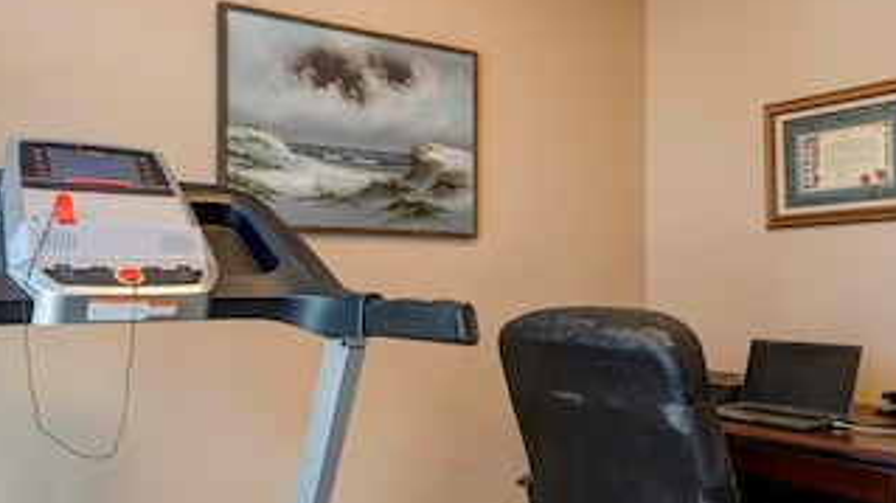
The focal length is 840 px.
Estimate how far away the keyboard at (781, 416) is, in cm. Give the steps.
Edge pixels: (717, 409), (844, 426)
Real span: about 36.0 cm
Span in pixels = sqrt((844 - 717)^2 + (426 - 409)^2) = 128 px
Distance from the camera = focal length * real span / span in pixels = 840 * 36.0 / 128 = 236.2 cm
